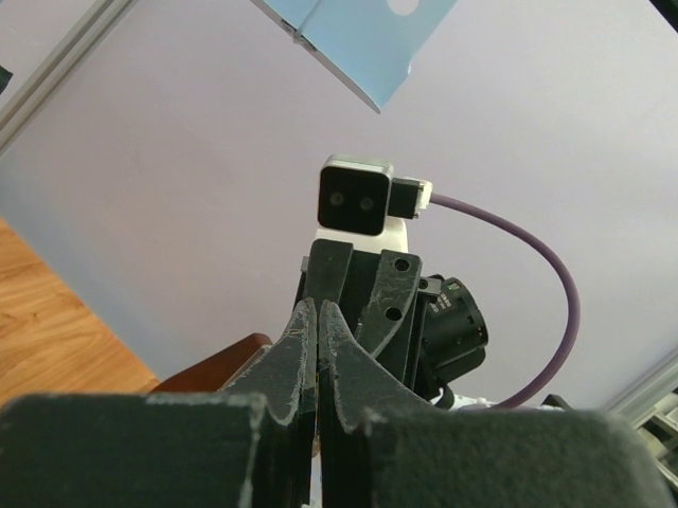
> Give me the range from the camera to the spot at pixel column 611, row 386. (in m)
0.752
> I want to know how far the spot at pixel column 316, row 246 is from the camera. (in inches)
9.9
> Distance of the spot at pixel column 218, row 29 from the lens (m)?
0.711
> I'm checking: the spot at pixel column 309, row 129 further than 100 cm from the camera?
nope
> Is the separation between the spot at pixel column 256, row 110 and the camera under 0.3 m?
nope
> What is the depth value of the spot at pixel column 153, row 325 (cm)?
76.4
